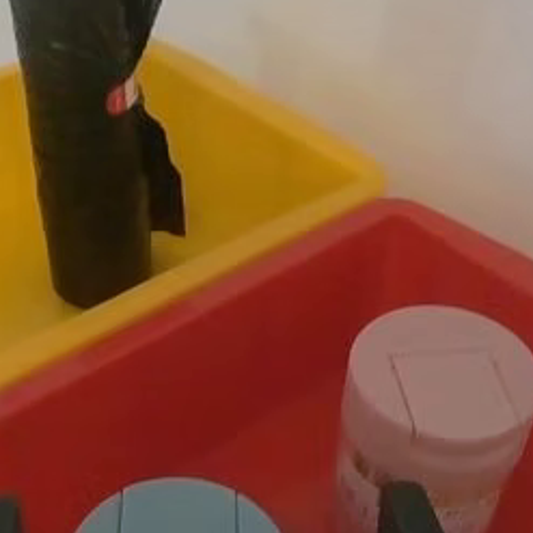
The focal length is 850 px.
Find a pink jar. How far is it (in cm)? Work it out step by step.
Location: (443, 383)
Endpoints: (342, 438), (518, 455)
Apparent size = √((518 - 342)² + (455 - 438)²) = 177 px
True size ≈ 4.3 cm
Distance = focal length × true size / apparent size = 850 × 4.3 / 177 = 20.6 cm
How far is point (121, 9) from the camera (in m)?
0.272
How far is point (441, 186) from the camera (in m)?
0.358
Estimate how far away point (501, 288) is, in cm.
26.2
